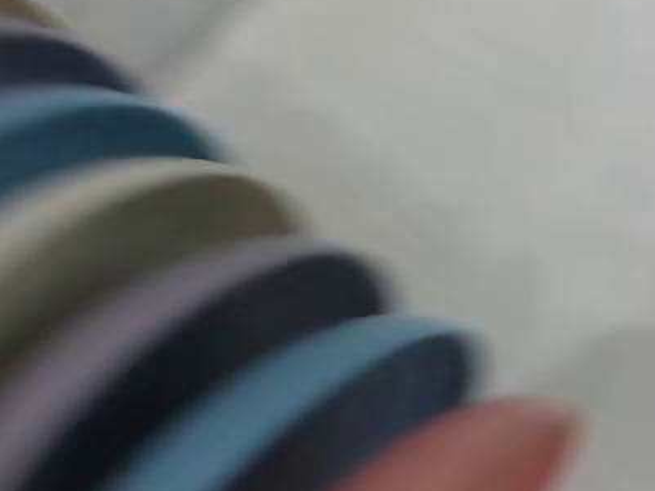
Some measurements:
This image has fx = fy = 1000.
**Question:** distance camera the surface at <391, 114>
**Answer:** 16.8 inches

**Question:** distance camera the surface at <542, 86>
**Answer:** 16.7 inches

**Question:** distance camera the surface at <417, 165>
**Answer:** 16.6 inches

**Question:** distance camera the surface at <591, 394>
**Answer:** 16.5 inches

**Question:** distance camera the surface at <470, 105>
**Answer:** 16.7 inches

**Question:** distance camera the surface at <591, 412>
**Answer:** 16.4 inches

